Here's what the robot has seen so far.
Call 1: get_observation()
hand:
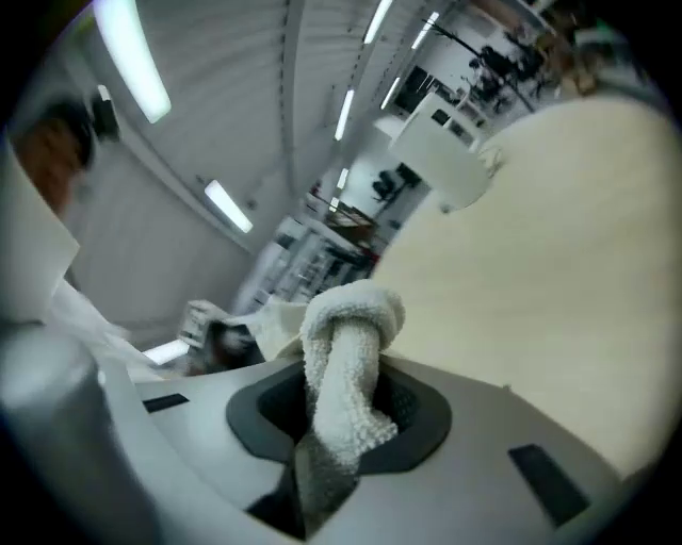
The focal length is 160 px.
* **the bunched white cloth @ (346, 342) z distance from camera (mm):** 70
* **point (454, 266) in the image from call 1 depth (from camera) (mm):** 258
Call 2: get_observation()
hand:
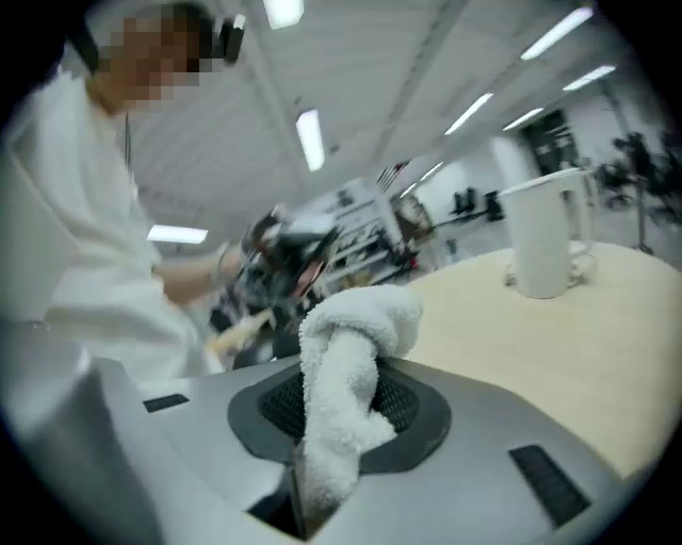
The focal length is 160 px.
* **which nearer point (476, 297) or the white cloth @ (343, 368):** white cloth @ (343, 368)
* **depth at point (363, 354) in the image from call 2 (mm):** 68
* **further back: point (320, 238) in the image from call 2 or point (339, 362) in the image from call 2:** point (320, 238) in the image from call 2
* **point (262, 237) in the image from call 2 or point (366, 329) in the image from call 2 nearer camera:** point (366, 329) in the image from call 2
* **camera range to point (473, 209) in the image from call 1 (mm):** 263
